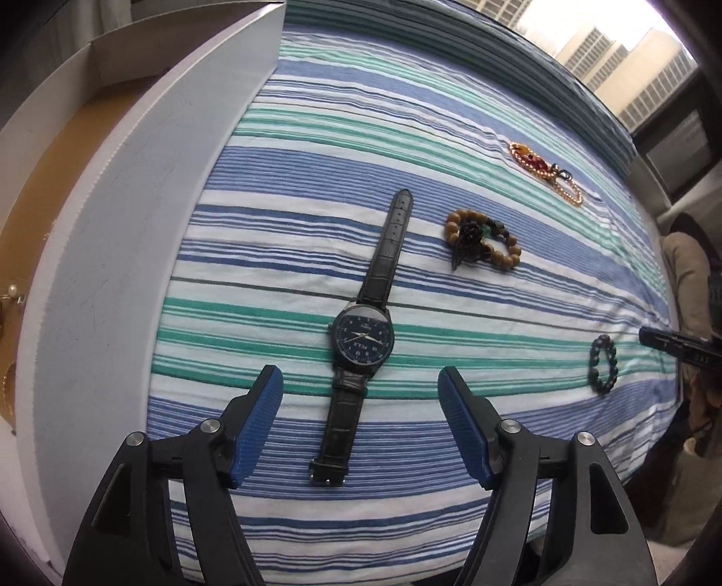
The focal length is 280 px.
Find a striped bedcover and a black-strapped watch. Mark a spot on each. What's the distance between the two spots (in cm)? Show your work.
Striped bedcover: pixel (352, 121), depth ≈ 23.8 cm
Black-strapped watch: pixel (362, 332), depth ≈ 16.4 cm
Gap in the image plane ≈ 19.9 cm
Depth gap = 23.8 - 16.4 = 7.4 cm
Straight-line distance = √(gap in the image plane² + depth gap²) = √(19.9² + 7.4²) = 21.2 cm
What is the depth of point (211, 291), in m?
0.156
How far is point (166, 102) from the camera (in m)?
0.088
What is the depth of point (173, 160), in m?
0.120
